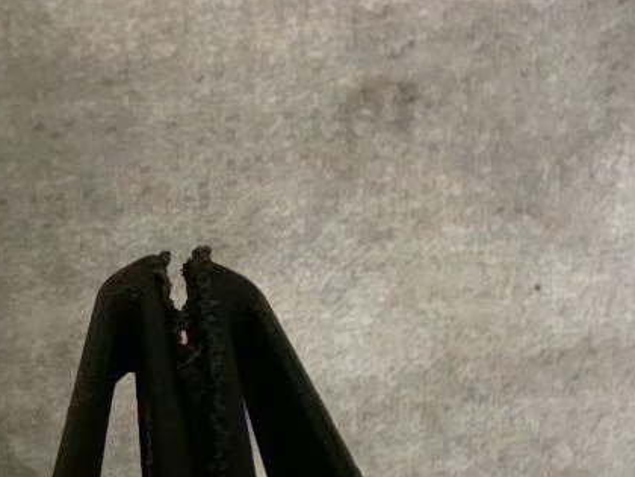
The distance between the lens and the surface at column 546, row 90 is forty-four centimetres.
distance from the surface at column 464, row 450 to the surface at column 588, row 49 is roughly nineteen centimetres
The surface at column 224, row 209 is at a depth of forty-three centimetres.
